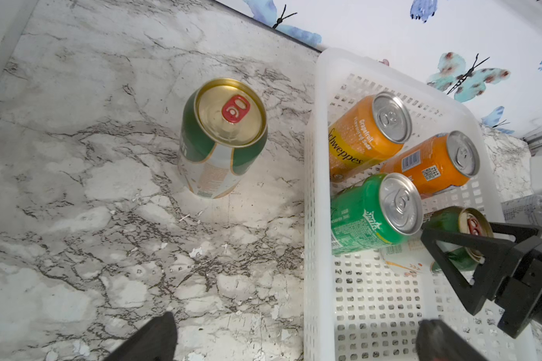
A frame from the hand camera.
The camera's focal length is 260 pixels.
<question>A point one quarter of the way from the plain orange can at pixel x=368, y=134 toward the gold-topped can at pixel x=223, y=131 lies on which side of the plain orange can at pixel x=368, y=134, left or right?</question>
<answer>left</answer>
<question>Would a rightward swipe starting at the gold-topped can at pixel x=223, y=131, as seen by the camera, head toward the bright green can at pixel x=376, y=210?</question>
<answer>yes</answer>
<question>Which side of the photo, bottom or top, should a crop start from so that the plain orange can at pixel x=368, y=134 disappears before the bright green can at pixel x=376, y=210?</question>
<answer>top</answer>
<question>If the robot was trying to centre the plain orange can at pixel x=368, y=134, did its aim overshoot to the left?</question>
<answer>yes</answer>
